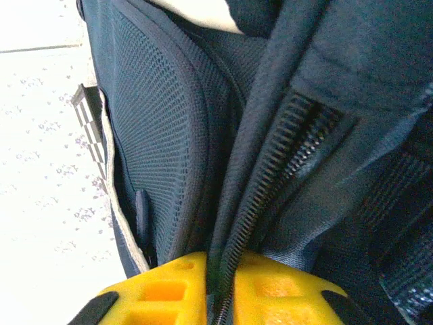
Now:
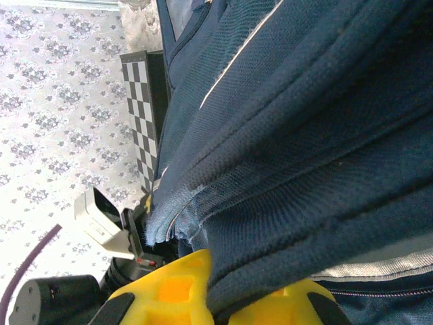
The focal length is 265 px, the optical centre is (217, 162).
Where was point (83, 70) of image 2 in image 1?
[41, 126]
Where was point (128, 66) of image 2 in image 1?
[78, 109]
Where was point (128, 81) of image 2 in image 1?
[83, 126]
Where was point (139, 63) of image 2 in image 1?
[82, 101]
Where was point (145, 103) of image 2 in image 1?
[98, 145]
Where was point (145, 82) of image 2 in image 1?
[92, 119]
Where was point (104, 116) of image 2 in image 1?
[71, 171]
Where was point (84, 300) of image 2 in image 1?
out of view
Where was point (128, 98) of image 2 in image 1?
[88, 144]
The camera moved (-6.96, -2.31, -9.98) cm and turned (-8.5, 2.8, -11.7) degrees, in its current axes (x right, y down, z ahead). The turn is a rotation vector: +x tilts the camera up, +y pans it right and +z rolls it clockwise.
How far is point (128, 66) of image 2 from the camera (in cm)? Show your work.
Match in image 1: (78, 109)
Lens distortion: small
Without the rotation = (78, 109) rotated by (8.5, -2.8, 11.7) degrees = (72, 33)
Disparity in x = 72 - 128 = -56 px
Pixels from centre = 72 - 217 = -145 px
Depth = (focal length * move right - pixels from centre * move ahead) / disparity = (265 * (-6.96) - (-145) * (-9.98)) / (-56) = (-1844.4 - 1447.1) / (-56) = -3291.5 / (-56) = 58.8 cm
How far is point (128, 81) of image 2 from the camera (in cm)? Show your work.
Match in image 1: (83, 126)
Lens distortion: small
Without the rotation = (83, 126) rotated by (8.5, -2.8, 11.7) degrees = (76, 53)
Disparity in x = 76 - 128 = -52 px
Pixels from centre = 76 - 217 = -141 px
Depth = (focal length * move right - pixels from centre * move ahead) / disparity = (265 * (-6.96) - (-141) * (-9.98)) / (-52) = (-1844.4 - 1407.18) / (-52) = -3251.58 / (-52) = 62.5 cm
